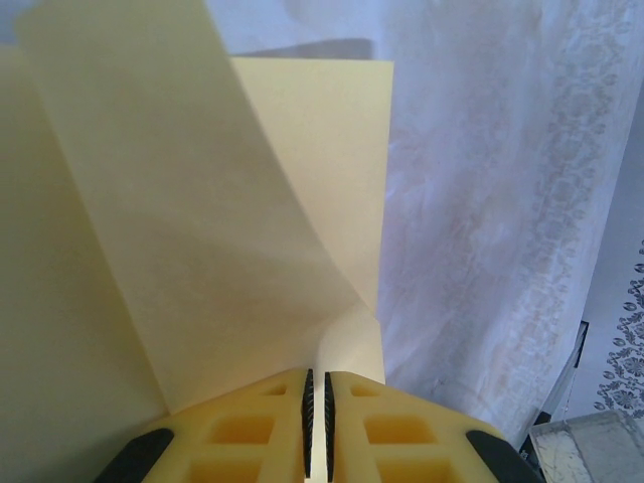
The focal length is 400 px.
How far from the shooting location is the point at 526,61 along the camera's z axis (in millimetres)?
158

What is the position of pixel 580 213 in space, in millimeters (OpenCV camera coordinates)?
(221, -26, 327)

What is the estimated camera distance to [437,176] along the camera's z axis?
124 millimetres

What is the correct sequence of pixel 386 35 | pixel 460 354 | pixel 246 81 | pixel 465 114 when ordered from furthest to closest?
pixel 460 354 > pixel 465 114 > pixel 386 35 > pixel 246 81

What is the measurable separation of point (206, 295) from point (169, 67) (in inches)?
1.47

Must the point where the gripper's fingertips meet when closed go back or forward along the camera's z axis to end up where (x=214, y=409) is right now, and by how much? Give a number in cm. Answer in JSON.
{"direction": "back", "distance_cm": 2.3}

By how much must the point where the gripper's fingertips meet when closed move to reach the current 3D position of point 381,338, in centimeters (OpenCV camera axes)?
(2.0, -0.5, 2.9)

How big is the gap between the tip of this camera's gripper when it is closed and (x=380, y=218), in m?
0.05

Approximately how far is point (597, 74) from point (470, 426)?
284 millimetres

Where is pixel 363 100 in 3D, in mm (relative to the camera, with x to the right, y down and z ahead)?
(11, -32, 88)

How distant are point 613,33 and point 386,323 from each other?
27.5 cm

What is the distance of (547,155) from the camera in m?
0.21

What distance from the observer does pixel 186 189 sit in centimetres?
6.3

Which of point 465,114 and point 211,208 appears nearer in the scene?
point 211,208

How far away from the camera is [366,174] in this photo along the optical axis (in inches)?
3.79

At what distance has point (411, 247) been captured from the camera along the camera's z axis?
12.3 centimetres

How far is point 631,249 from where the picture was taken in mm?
531

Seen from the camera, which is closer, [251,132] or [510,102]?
[251,132]

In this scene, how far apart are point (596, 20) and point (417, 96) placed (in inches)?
7.66

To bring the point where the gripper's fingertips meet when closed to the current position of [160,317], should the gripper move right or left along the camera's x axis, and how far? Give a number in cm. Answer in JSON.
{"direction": "left", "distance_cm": 2.6}

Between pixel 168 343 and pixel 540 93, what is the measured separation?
0.630 ft

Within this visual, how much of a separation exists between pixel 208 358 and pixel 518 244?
0.19 metres

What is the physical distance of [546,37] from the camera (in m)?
0.17

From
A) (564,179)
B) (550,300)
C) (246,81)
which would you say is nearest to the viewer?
(246,81)

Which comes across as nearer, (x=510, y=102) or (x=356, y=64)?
(x=356, y=64)

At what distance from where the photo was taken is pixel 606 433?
3.63 inches

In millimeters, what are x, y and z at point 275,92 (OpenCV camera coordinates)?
(-7, -27, 71)
